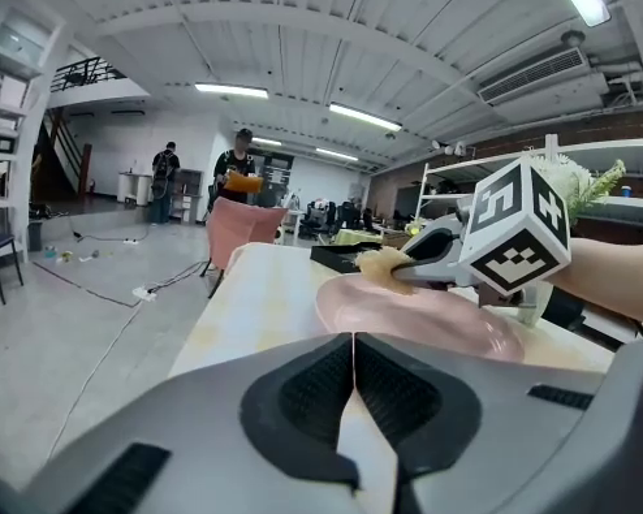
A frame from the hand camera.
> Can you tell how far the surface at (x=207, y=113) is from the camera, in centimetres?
369.7 cm, roughly.
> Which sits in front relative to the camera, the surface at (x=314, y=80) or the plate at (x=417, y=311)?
Closer: the plate at (x=417, y=311)
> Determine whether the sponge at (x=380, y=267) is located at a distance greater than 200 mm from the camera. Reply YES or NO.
YES
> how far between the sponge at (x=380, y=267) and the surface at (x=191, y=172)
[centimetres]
Somewhere around 535.2 cm.
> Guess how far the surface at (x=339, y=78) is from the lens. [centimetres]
Somewhere near 221.7 cm.
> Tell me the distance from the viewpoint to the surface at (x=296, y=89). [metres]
It's roughly 2.704 m from the lens.
